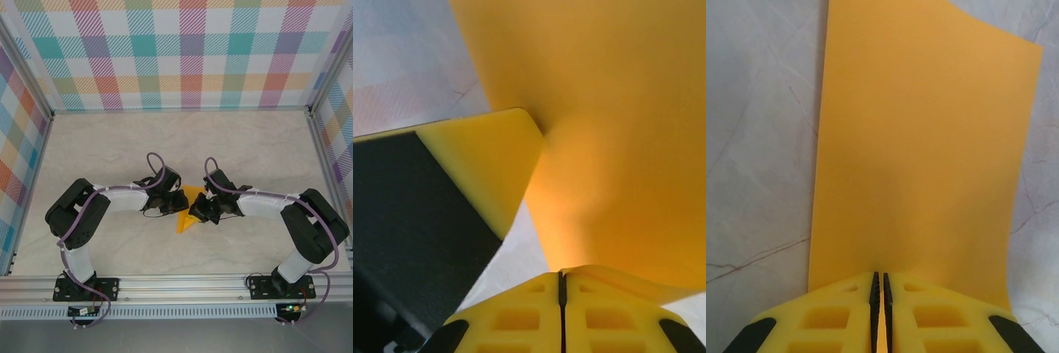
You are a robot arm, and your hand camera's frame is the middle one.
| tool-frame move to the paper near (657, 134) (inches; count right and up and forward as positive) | [+1.0, +1.9, +0.2] |
